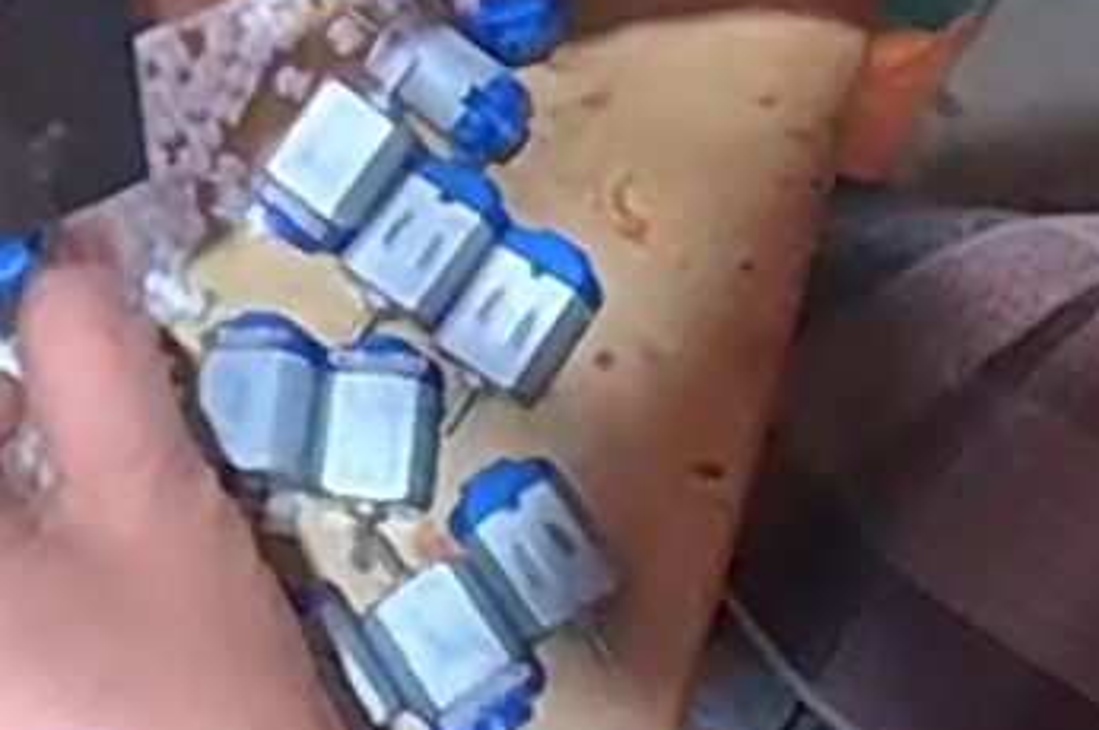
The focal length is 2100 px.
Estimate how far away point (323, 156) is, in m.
0.345
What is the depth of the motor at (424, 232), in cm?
35.3
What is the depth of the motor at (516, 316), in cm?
34.5
